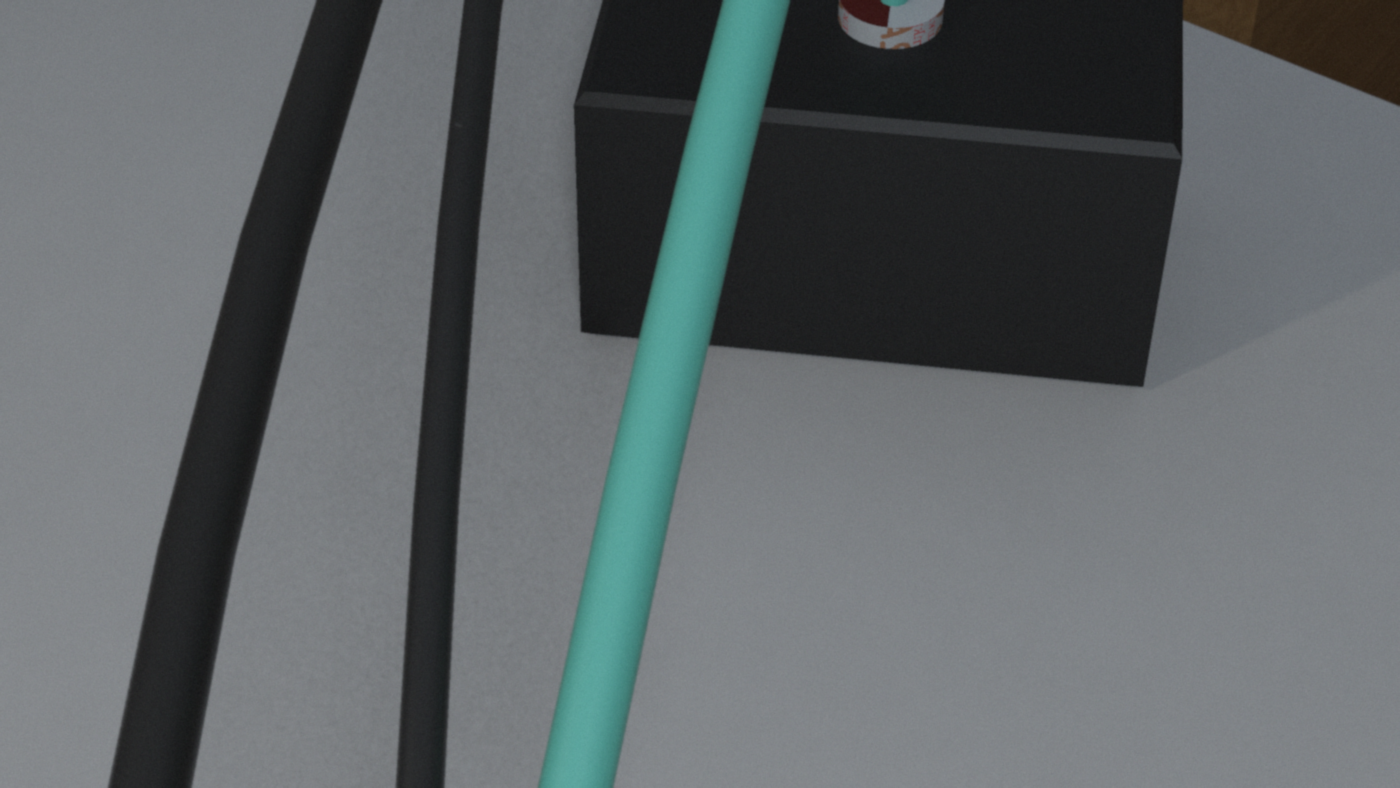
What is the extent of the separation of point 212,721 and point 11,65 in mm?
207

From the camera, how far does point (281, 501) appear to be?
51.4 cm

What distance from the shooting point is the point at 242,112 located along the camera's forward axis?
602 millimetres

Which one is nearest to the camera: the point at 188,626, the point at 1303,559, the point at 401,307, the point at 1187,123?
the point at 188,626

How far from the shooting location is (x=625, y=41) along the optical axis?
517 mm

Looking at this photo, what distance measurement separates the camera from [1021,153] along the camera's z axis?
50.0cm

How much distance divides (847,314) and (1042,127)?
0.060m

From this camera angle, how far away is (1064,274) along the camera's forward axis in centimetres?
51.9

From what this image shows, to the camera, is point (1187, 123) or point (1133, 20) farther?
point (1187, 123)

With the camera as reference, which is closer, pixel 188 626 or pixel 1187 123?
pixel 188 626

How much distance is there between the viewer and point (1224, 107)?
0.607 meters

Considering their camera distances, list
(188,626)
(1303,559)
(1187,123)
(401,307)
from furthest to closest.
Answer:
(1187,123) → (401,307) → (1303,559) → (188,626)

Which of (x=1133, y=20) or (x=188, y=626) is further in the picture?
(x=1133, y=20)

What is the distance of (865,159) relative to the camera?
19.91 inches

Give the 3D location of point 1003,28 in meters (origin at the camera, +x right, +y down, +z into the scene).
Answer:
(0.060, -0.072, 0.522)

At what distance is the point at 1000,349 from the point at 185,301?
17.0cm

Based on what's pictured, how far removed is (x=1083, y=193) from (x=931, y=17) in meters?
0.046

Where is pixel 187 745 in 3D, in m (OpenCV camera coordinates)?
(-0.040, 0.027, 0.206)

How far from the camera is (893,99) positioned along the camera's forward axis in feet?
1.656

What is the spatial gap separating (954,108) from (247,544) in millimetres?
158

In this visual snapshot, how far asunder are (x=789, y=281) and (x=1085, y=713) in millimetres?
109

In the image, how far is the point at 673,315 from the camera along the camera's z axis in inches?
8.60

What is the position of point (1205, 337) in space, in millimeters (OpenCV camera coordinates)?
(105, -12, 550)
